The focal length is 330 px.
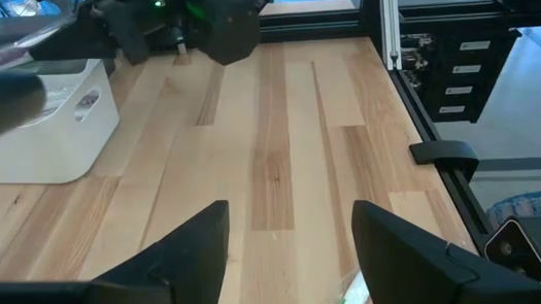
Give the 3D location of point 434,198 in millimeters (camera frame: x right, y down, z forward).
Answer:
(148, 42, 301)

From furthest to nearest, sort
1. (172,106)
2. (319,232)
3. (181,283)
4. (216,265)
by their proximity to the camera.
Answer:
1. (172,106)
2. (319,232)
3. (216,265)
4. (181,283)

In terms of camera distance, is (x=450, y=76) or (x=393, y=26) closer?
(x=393, y=26)

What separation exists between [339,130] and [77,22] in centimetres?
29.1

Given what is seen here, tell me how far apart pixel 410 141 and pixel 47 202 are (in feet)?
1.242

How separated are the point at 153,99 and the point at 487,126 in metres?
1.701

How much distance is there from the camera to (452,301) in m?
0.060

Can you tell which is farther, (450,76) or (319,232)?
(450,76)

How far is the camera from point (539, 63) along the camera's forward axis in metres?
2.037

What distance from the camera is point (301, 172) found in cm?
33.5

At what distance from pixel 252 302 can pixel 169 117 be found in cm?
26.2

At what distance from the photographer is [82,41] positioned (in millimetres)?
334

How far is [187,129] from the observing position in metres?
0.400

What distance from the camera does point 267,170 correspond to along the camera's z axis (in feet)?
1.118

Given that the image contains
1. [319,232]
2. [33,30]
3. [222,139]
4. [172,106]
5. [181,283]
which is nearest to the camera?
[181,283]

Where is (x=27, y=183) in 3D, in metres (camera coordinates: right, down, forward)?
(-0.260, 0.034, 0.349)

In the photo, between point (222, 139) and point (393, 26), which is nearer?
point (222, 139)

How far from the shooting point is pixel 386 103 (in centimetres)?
41.1

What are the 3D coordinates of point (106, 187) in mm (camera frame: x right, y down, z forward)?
(-168, 36, 338)

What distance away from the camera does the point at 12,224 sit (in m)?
0.310

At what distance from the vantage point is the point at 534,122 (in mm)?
1641

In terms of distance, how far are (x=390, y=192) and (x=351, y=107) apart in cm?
13.7

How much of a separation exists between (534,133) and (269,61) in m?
1.641
